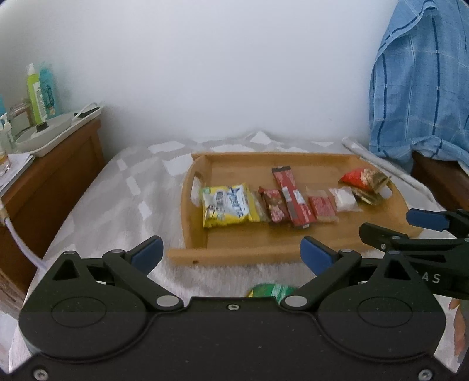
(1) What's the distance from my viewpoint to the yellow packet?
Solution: 29.3 centimetres
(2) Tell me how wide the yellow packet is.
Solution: 7.9 centimetres
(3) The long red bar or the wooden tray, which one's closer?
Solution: The wooden tray
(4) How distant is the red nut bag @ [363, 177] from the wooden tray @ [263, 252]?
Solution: 23.6 centimetres
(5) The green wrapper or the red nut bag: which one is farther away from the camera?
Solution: The red nut bag
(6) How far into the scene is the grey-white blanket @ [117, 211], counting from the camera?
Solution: 33.0 centimetres
